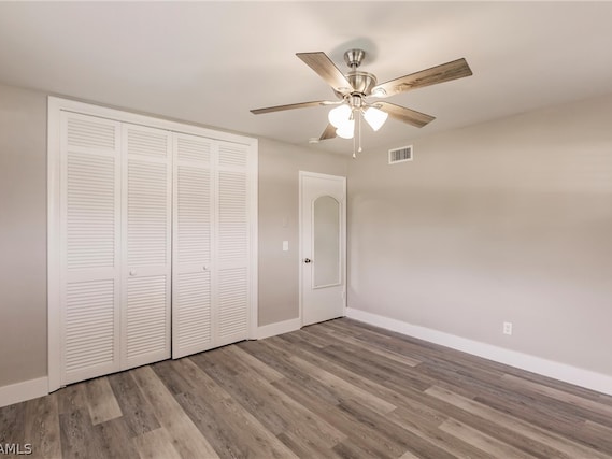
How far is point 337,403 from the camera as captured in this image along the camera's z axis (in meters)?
2.50

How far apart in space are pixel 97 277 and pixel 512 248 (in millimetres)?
4023

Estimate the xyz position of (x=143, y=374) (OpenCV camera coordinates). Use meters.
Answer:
(-1.54, 1.38, 2.95)

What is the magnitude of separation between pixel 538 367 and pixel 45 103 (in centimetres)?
502

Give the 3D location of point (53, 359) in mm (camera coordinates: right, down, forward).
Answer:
(-2132, 1097, 2609)

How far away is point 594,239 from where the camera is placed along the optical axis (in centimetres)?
277

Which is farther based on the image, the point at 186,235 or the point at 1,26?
the point at 186,235

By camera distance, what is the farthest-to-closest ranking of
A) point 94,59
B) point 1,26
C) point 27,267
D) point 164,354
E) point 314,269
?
point 314,269, point 164,354, point 27,267, point 94,59, point 1,26

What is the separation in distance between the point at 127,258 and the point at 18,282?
79cm

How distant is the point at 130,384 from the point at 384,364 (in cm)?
239

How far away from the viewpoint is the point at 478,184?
3.48m

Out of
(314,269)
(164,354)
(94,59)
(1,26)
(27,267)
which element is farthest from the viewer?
(314,269)

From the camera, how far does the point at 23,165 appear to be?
251 cm

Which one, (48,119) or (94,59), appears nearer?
(94,59)

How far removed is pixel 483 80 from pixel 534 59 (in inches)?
13.5

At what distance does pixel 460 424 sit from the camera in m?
2.26

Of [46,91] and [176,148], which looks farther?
[176,148]

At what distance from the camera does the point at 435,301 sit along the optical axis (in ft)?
12.6

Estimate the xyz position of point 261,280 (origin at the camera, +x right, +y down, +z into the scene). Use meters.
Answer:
(-0.56, 0.64, 3.96)

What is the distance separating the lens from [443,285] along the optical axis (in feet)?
12.3

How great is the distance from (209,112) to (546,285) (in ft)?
12.0

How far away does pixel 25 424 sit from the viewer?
2.18 metres

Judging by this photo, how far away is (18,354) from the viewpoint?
2.49m
